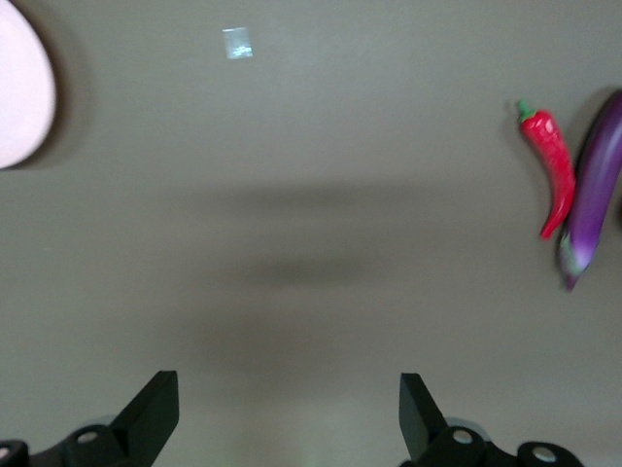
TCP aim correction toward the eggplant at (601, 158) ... Right by 0.33 m / up by 0.13 m.
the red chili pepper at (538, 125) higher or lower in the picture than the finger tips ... Higher.
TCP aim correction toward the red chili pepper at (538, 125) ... Right by 0.26 m / up by 0.16 m.
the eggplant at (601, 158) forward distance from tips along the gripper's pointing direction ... 0.26 m.
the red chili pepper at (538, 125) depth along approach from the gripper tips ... 0.27 m.
